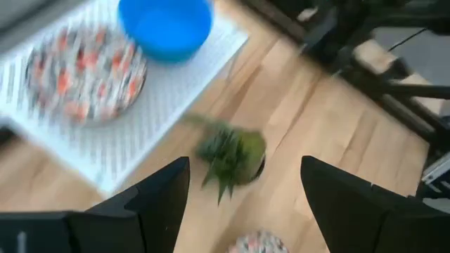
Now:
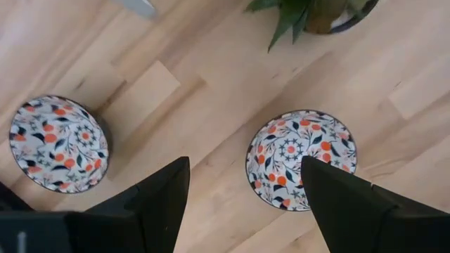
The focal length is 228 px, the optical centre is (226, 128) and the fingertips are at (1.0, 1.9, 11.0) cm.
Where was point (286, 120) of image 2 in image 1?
[239, 243]
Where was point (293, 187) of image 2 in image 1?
out of view
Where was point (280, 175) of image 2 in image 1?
out of view
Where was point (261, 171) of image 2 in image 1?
out of view
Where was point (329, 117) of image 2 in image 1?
[265, 233]
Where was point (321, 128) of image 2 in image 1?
[263, 242]
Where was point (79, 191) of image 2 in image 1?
out of view
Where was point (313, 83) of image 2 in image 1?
[248, 213]
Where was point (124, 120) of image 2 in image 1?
out of view
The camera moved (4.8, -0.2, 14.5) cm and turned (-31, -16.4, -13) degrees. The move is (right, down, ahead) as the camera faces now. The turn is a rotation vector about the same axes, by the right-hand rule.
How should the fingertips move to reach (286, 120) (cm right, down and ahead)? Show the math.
Same point in image 1: (239, 243)
Lens distortion: small
Corrected for the turn = (239, 243) rotated by (31, 16.4, 13) degrees = (292, 121)
Parallax in x = 292 − 286 = 6 px, too small to triangulate
Estimated depth ≈ 27.1 cm
Right of the camera = (x − centre x) × depth ÷ focal length = (286 − 226) × 27.1 ÷ 228 = 7.1 cm
Down from the camera = (y − centre y) × depth ÷ focal length = (120 − 128) × 27.1 ÷ 228 = -1.0 cm
From the fingertips = (right, down, depth) − fingertips = (7.1, -1.0, 27.1) − (1.0, 1.9, 11.0) = (6.1, -2.9, 16.1) cm
If I closed now, would that point be between the fingertips? no
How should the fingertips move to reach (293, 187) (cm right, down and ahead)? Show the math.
Same point in image 1: out of view, so can't triangulate
Estimated depth ≈ 29.1 cm
Right of the camera = (x − centre x) × depth ÷ focal length = (293 − 226) × 29.1 ÷ 228 = 8.6 cm
Down from the camera = (y − centre y) × depth ÷ focal length = (187 − 128) × 29.1 ÷ 228 = 7.5 cm
From the fingertips = (right, down, depth) − fingertips = (8.6, 7.5, 29.1) − (1.0, 1.9, 11.0) = (7.6, 5.6, 18.1) cm
If I closed now, would that point be between the fingertips? no
